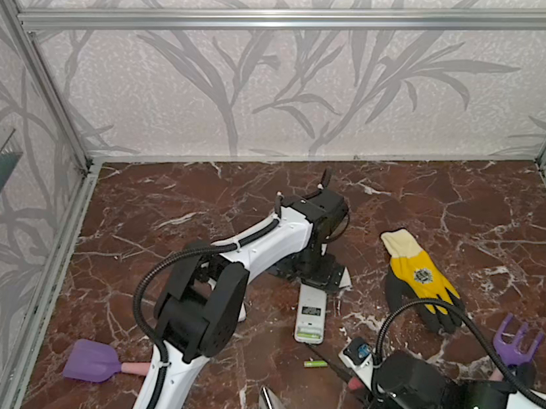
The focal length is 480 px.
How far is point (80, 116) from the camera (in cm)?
117.8
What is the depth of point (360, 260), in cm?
106.0
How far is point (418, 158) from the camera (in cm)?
127.9
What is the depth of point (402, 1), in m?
0.97
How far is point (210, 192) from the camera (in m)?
1.18
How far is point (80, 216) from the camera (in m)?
1.15
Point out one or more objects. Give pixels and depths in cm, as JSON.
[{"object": "purple toy shovel pink handle", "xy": [85, 351], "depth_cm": 91.6}]
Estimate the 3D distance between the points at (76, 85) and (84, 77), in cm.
3.1
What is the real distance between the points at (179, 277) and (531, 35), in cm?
89.5
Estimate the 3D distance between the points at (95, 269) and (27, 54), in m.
0.47
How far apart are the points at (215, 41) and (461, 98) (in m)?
0.59
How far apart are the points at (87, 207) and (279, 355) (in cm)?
60.0
